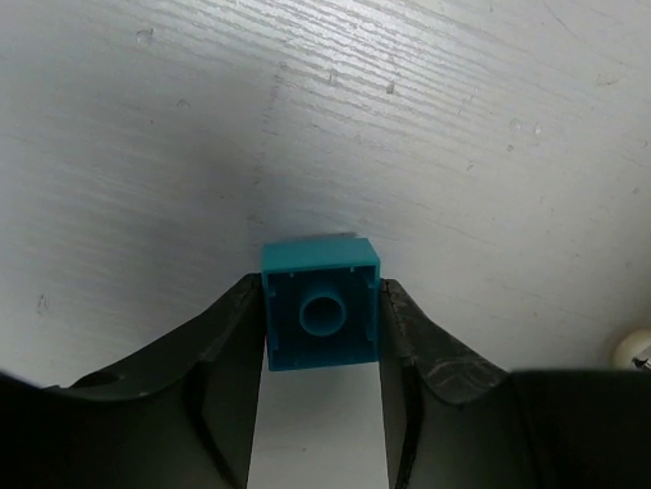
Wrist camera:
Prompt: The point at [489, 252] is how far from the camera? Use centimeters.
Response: 16.6 cm or so.

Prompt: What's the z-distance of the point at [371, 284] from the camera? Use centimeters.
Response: It's 13.9 cm away.

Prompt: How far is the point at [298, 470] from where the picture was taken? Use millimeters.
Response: 183 mm or so.

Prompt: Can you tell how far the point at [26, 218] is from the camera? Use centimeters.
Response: 14.1 cm, roughly.

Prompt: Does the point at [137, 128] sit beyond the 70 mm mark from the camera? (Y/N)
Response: Y.

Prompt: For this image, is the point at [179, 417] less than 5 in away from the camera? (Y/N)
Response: Y.

